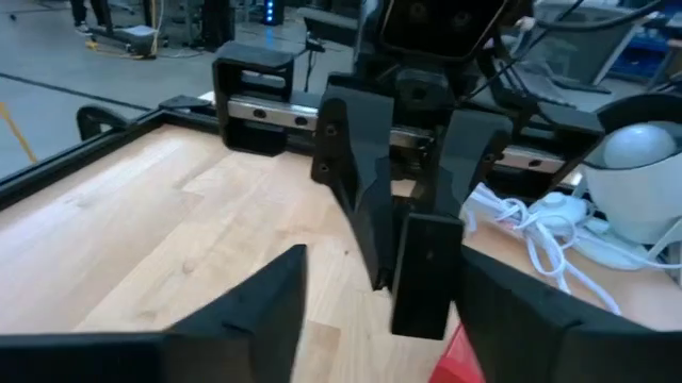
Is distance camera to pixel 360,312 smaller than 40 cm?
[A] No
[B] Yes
B
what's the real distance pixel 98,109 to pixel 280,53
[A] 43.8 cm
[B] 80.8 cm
A
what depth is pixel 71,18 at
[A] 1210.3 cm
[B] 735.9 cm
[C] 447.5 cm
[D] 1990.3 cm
C
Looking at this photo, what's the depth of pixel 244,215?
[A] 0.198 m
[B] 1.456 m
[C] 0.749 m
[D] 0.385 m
D
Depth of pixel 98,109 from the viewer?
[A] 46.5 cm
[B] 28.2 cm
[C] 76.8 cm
A
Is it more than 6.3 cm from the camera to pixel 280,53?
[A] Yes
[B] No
A
